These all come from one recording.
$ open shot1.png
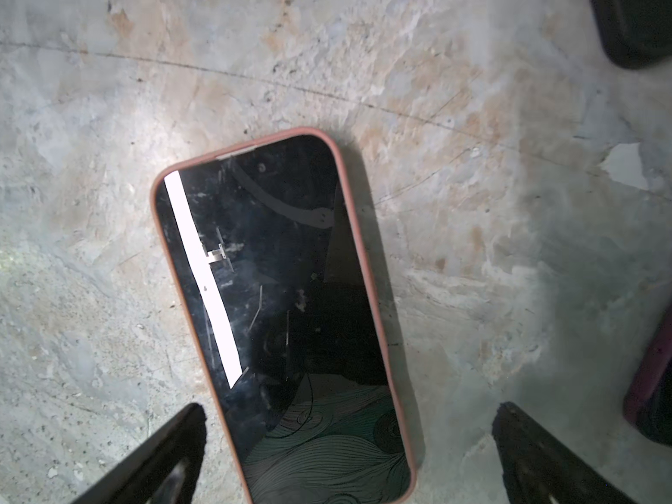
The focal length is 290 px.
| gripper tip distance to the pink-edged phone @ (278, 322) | 42 mm |
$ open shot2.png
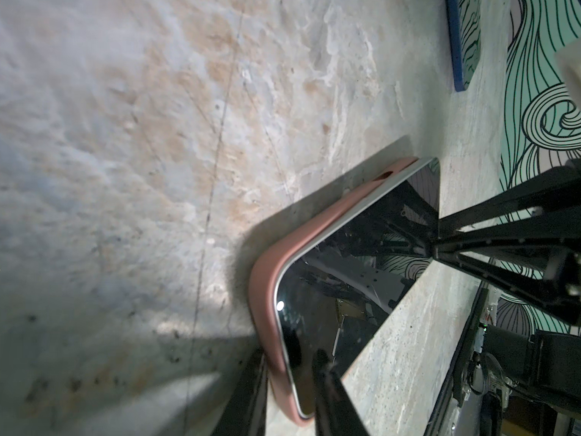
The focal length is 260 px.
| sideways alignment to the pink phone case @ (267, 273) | Left: 6 mm |
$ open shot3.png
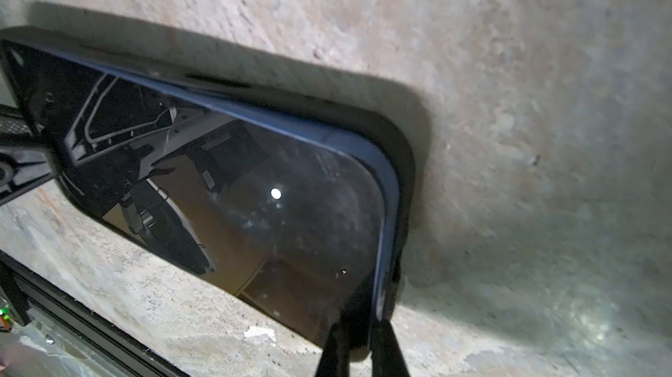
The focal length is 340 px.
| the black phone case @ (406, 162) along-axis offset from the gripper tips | 6 mm |
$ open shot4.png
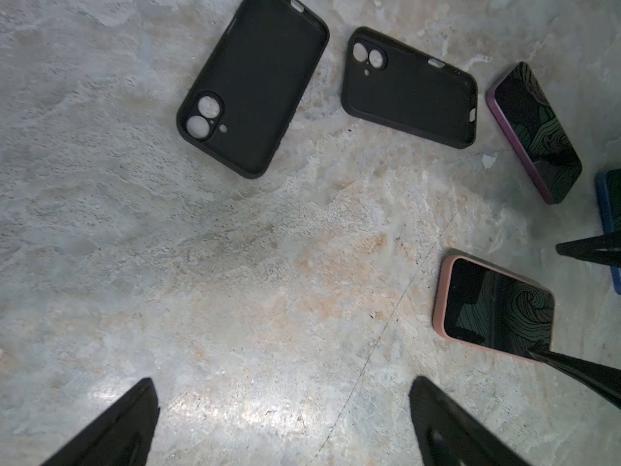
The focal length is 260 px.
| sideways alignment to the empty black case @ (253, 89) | Left: 20 mm |
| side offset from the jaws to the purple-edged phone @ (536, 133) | Right: 289 mm |
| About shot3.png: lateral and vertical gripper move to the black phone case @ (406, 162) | Right: 12 mm, up: 50 mm |
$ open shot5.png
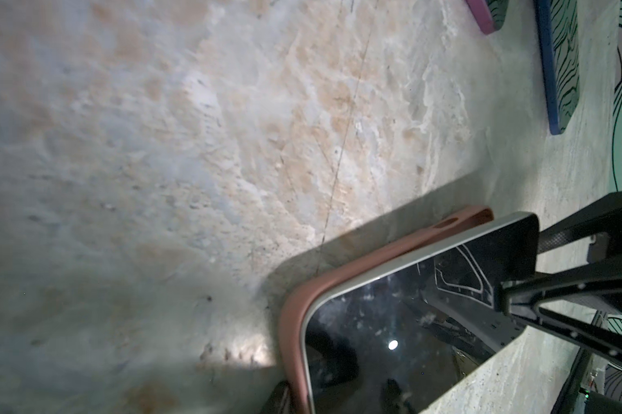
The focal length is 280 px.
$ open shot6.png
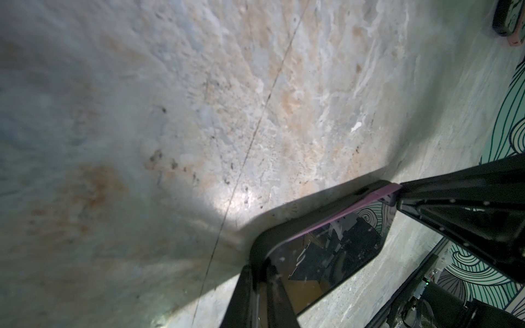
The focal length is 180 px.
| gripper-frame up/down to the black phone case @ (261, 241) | Up: 14 mm |
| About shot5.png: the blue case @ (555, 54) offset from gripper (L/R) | Right: 182 mm |
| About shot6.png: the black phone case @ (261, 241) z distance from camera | 95 mm |
